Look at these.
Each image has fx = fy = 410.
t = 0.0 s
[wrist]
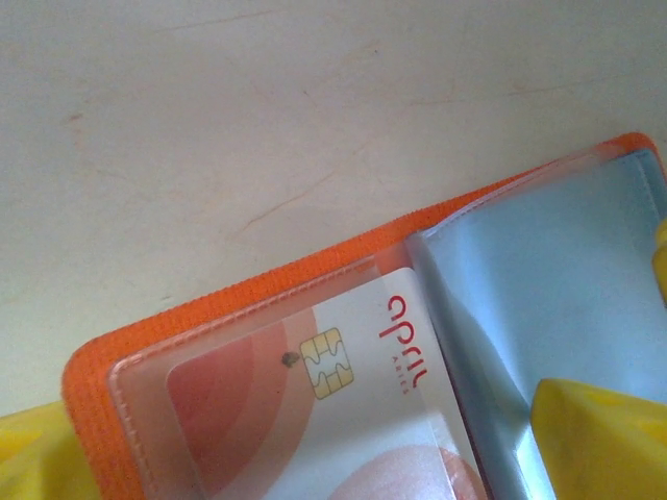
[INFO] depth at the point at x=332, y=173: 99 mm
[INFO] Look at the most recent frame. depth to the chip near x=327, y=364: 92 mm
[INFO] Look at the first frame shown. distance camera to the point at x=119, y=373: 84 mm
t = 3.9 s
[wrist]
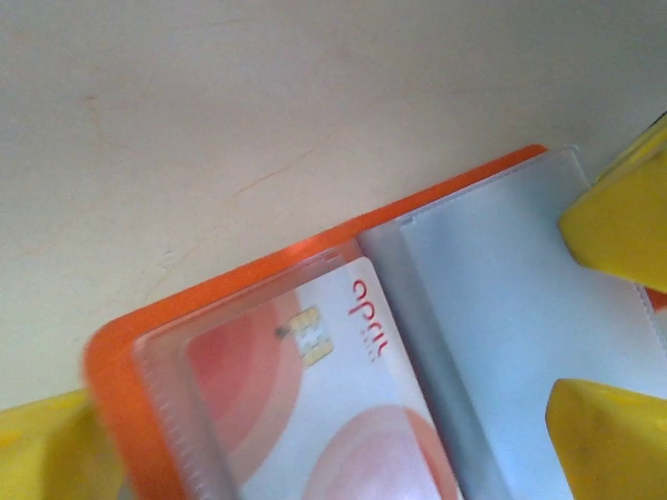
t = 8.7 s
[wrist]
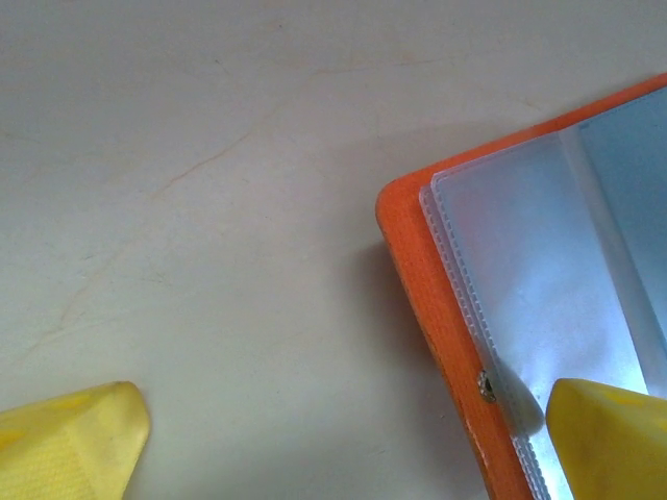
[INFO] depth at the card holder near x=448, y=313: 108 mm
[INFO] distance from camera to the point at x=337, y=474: 105 mm
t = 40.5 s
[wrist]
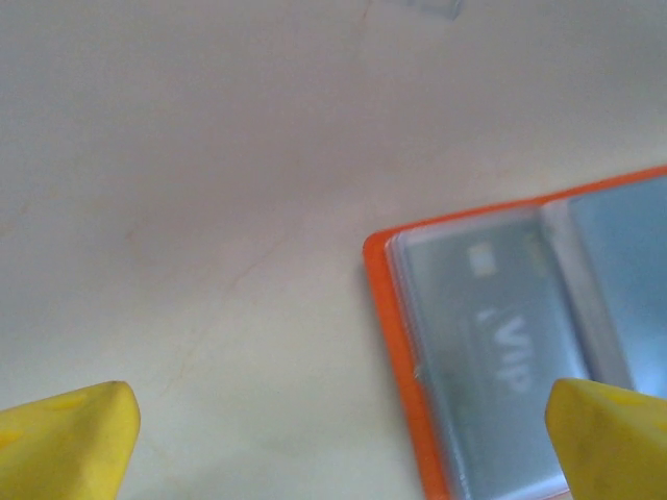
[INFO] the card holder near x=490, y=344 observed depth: 154 mm
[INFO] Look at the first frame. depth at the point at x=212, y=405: 86 mm
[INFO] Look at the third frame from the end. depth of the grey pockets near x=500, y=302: 118 mm
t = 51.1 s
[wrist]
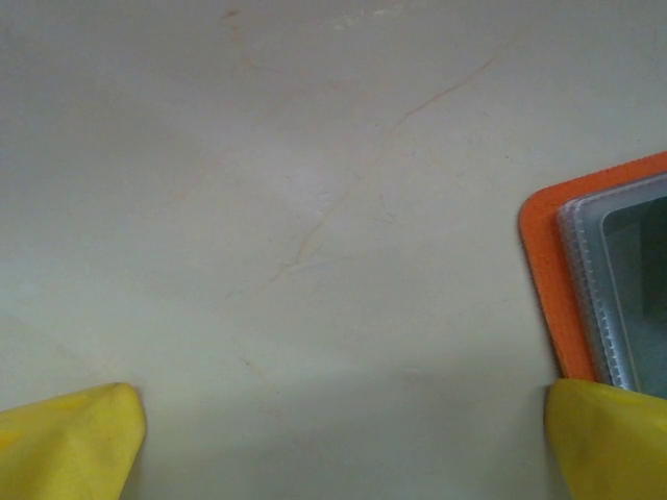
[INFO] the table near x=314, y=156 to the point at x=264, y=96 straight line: 18 mm
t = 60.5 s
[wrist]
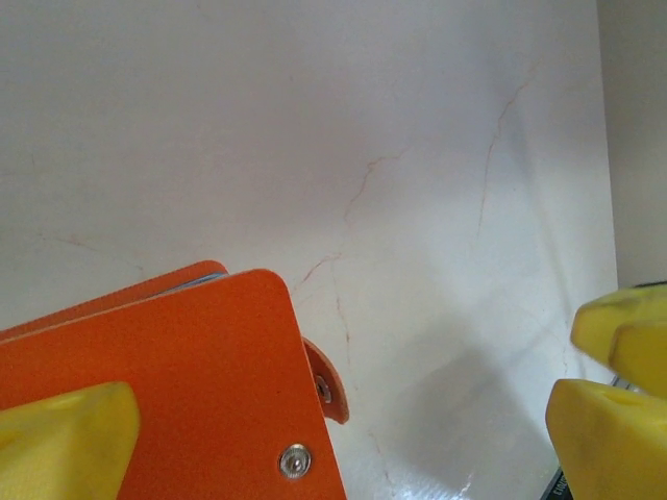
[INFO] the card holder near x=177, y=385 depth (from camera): 98 mm
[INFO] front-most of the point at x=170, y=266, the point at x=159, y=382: the point at x=159, y=382
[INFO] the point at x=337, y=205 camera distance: 170 mm
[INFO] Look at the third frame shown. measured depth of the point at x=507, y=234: 117 mm
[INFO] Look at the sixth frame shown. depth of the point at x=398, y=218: 197 mm
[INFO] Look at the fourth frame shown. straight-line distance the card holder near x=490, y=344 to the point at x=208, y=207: 120 mm
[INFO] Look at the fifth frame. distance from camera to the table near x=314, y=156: 92 mm
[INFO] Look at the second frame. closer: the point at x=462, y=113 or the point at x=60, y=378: the point at x=60, y=378
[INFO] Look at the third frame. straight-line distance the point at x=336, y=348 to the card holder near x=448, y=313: 31 mm
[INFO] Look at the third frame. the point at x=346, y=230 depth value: 111 mm
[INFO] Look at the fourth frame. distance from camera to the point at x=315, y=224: 162 mm
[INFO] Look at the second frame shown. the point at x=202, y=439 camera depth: 80 mm
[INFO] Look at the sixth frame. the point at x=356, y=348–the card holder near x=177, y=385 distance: 93 mm
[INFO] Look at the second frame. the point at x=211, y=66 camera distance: 114 mm
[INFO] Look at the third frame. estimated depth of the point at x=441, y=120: 123 mm
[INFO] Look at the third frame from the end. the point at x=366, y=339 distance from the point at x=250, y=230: 61 mm
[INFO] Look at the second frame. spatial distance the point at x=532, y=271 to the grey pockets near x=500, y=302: 14 mm
